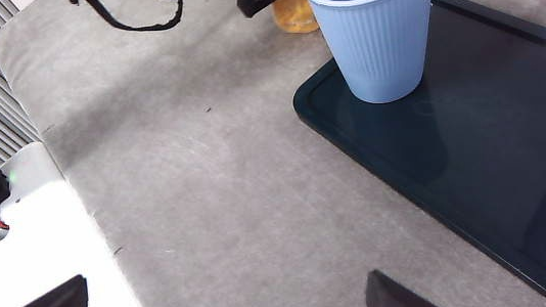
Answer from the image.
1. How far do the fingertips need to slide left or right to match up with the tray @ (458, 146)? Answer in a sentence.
I need to move sideways to line up with the tray, and the move is 15.5 centimeters to the right.
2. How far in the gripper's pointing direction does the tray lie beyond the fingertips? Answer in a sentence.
Along where the gripper points, the separation between its tips and the tray is 19.3 centimeters.
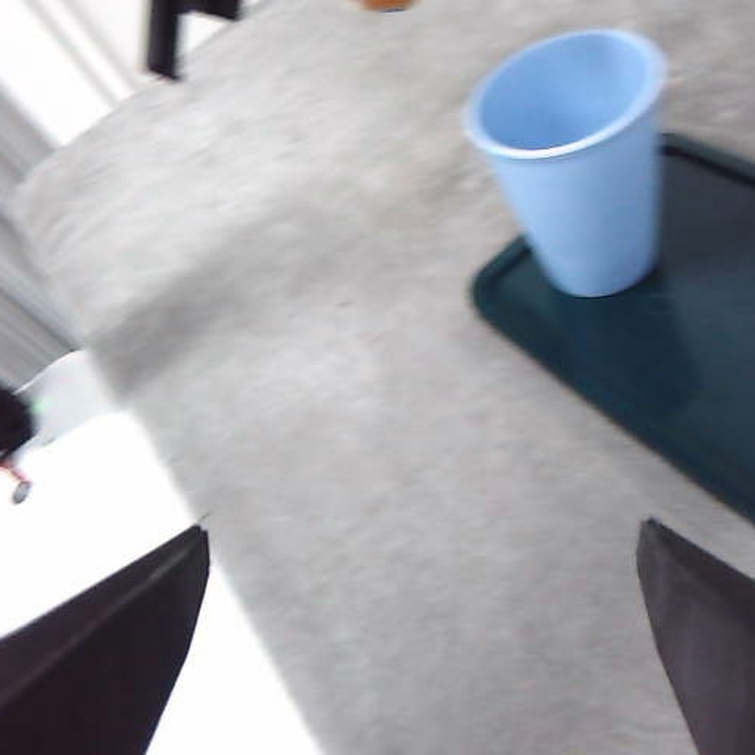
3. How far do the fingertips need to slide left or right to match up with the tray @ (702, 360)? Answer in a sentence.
I need to move sideways to line up with the tray, and the move is 12.9 centimeters to the right.
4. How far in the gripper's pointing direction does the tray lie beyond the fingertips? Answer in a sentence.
Along where the gripper points, the separation between its tips and the tray is 20.4 centimeters.
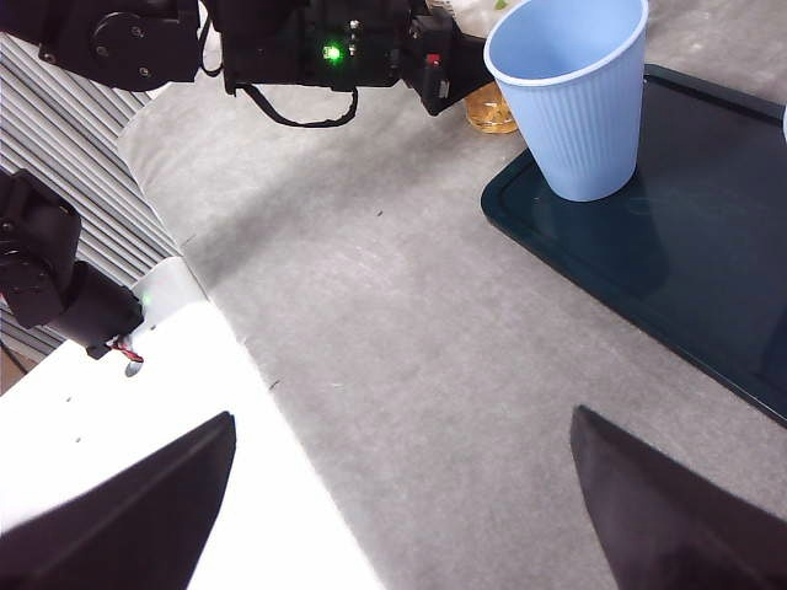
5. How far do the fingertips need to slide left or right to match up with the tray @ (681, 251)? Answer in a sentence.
I need to move sideways to line up with the tray, and the move is 15.5 centimeters to the right.
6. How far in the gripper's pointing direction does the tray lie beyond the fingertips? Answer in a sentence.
Along where the gripper points, the separation between its tips and the tray is 19.3 centimeters.
